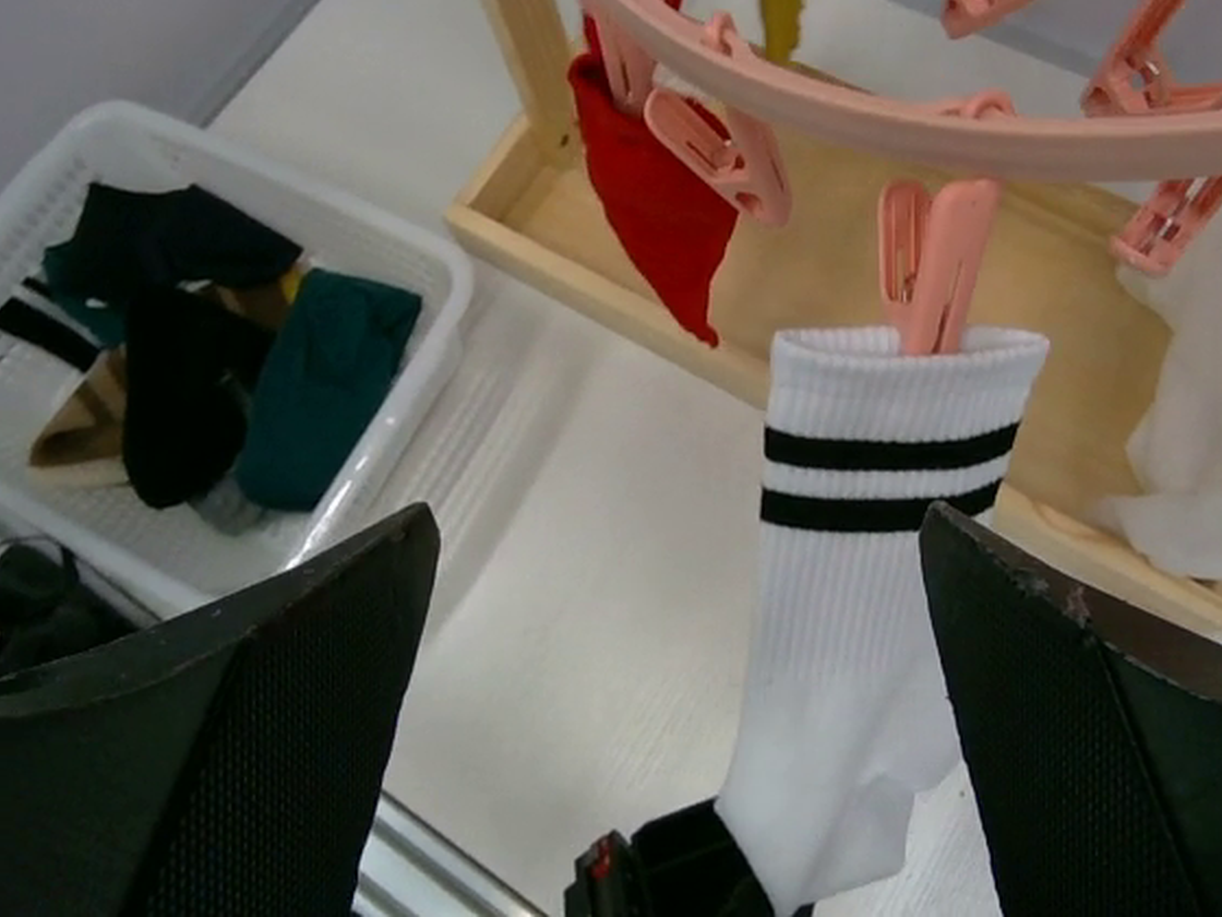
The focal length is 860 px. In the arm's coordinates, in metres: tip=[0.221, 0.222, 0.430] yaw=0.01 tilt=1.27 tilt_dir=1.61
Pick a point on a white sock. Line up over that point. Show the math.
White sock: at (878, 435)
Where the gripper would land: (736, 689)
Error right in the image: about 0.047 m
Error up in the image: about 0.041 m
Image right, in the arm's axes = (cos(yaw), sin(yaw)) = (cos(0.01), sin(0.01)) = (1.000, 0.010)
Image up, in the arm's axes = (-sin(yaw), cos(yaw)) = (-0.010, 1.000)
Move = error right * image right + error up * image up = 0.047 * (1.000, 0.010) + 0.041 * (-0.010, 1.000) = (0.047, 0.041) m
Goal = tip + move = (0.221, 0.222) + (0.047, 0.041) = (0.268, 0.263) m
Length of the move = sqrt(0.047^2 + 0.041^2) = 0.062 m
Lined up before moving (within 0.02 m)? 0.062 >= 0.02, so no
